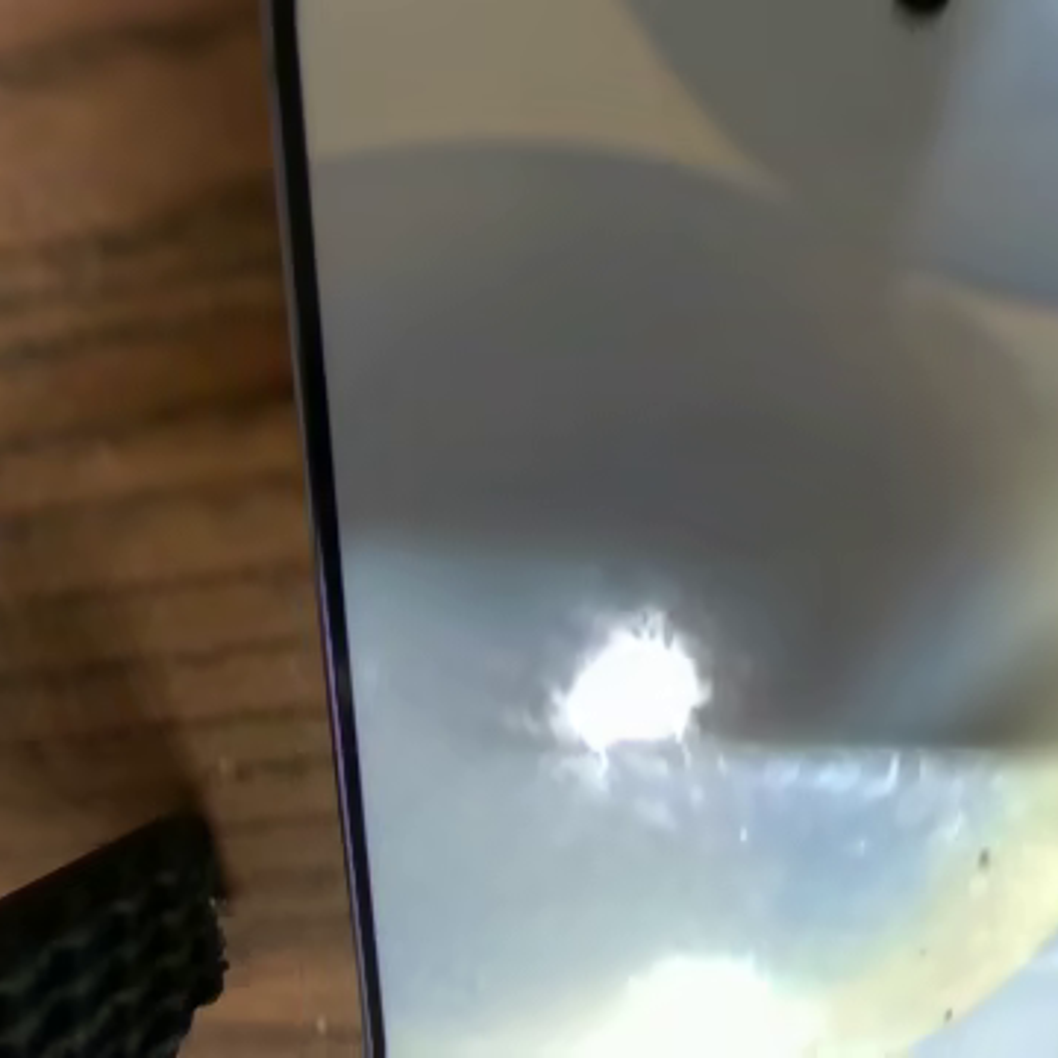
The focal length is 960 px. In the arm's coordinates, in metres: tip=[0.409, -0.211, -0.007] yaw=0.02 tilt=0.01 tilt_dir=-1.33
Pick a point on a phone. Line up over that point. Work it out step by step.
Phone: pixel (733, 985)
Spot straight below the gripper: (666, 868)
Offset right in the picture ≈ 0.007 m
Offset up in the picture ≈ -0.010 m
Picture right, in the arm's axes = (cos(yaw), sin(yaw)) = (cos(0.02), sin(0.02)) = (1.000, 0.020)
Picture up, in the arm's axes = (-sin(yaw), cos(yaw)) = (-0.020, 1.000)
Move = offset right · picture right + offset up · picture up = 0.007 · (1.000, 0.020) + (-0.010) · (-0.020, 1.000) = (0.007, -0.010) m
New position = tip + move = (0.409, -0.211) + (0.007, -0.010) = (0.416, -0.221) m
Length of the move = √(0.007² + (-0.010)²) = 0.012 m
Lined up before the move (within 0.02 m)? 0.012 < 0.02, so yes
